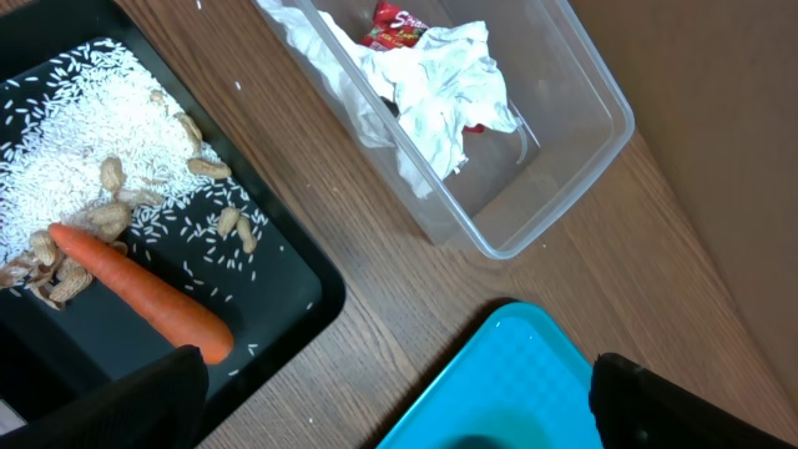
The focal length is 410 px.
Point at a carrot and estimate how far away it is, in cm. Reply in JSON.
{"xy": [176, 316], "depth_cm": 26.3}
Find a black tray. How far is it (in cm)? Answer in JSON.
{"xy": [70, 349], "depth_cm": 26.3}
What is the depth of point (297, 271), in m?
0.320
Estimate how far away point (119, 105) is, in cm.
28.3
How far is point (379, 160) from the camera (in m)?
0.338
